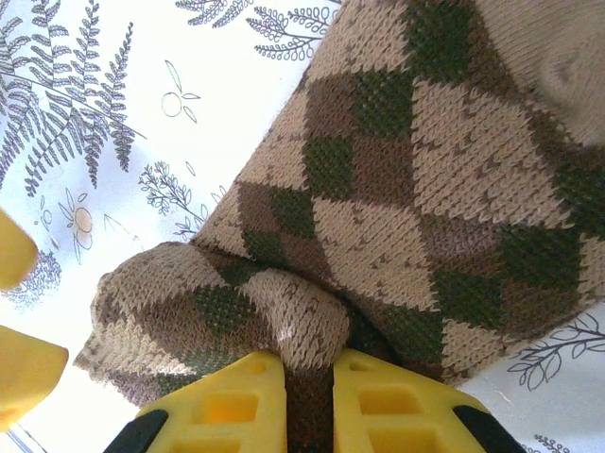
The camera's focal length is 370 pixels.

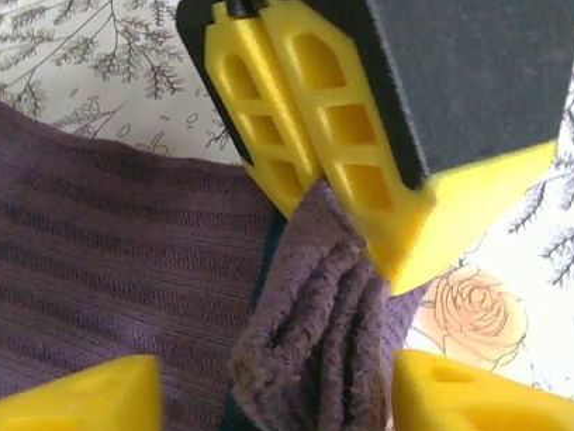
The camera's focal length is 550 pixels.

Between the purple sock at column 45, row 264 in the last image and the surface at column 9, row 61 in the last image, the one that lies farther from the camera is the surface at column 9, row 61 in the last image.
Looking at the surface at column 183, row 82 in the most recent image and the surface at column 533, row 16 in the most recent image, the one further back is the surface at column 183, row 82 in the most recent image.
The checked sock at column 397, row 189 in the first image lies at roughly 7.3 cm from the camera.
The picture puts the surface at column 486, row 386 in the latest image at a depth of 7.8 cm.
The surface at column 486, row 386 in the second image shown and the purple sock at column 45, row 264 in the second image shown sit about 11.1 cm from each other.
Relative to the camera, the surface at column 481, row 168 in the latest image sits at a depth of 8.8 cm.
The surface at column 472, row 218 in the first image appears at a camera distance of 6.8 cm.
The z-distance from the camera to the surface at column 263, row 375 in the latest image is 8.6 cm.
